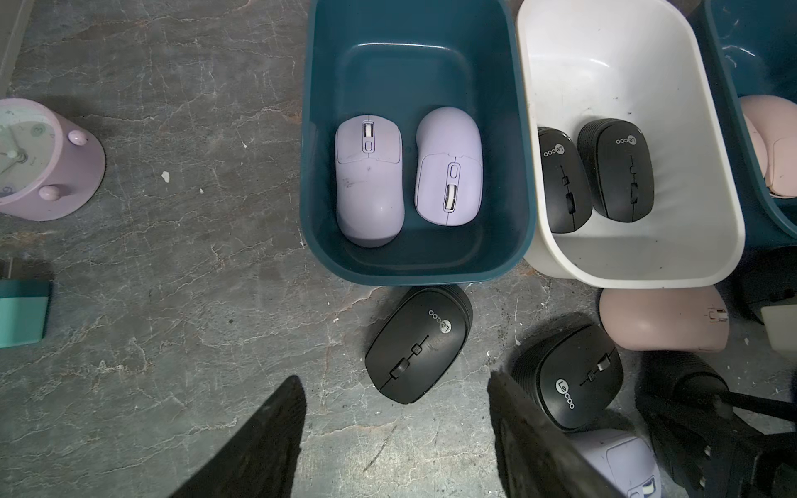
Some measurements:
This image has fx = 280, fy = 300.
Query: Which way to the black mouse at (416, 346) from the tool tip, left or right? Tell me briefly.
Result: The black mouse at (416, 346)? right.
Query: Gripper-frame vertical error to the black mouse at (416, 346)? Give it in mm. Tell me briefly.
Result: It's 73 millimetres down in the gripper's frame.
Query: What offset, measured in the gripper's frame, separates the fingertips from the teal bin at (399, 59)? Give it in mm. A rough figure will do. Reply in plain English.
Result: Approximately 2 millimetres to the right, 112 millimetres up and 269 millimetres forward.
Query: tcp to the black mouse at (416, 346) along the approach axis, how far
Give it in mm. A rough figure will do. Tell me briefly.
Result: Roughly 89 millimetres ahead of the tips.
